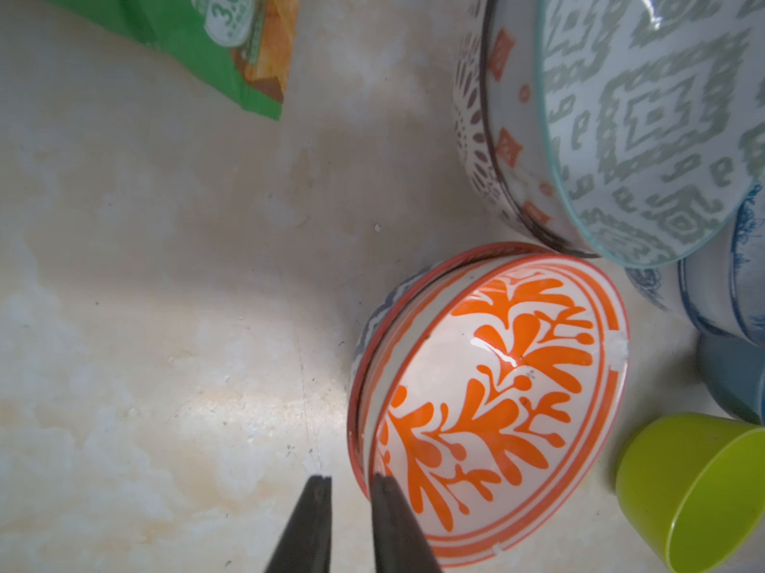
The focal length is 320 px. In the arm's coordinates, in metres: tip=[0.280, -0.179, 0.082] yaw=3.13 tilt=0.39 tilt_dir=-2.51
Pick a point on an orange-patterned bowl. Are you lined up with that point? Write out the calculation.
Orange-patterned bowl: at (495, 380)
Spot straight below the gripper: (295, 374)
Offset right in the image ≈ 0.097 m
Offset up in the image ≈ -0.005 m
Image right, in the arm's axes = (cos(yaw), sin(yaw)) = (cos(3.13), sin(3.13)) = (-1.000, 0.012)
Image up, in the arm's axes = (-sin(yaw), cos(yaw)) = (-0.012, -1.000)
Move = offset right × image right + offset up × image up = 0.097 × (-1.000, 0.012) + (-0.005) × (-0.012, -1.000) = (-0.097, 0.006) m
New position = tip + move = (0.280, -0.179) + (-0.097, 0.006) = (0.183, -0.173) m
Distance to move = √((-0.097)² + 0.006²) = 0.097 m
Lined up (within 0.02 m)? 0.097 ≥ 0.02, so no
